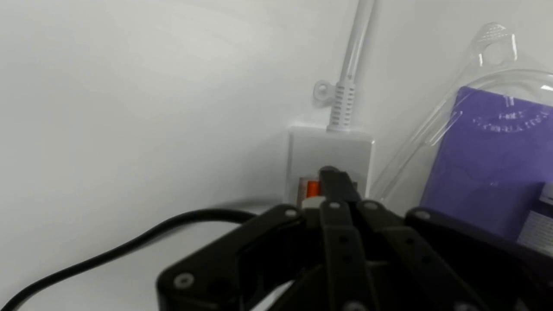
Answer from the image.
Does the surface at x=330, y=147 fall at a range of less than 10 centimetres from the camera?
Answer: no
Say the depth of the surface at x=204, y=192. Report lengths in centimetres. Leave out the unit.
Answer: 22.2
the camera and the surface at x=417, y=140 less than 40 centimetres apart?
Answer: yes
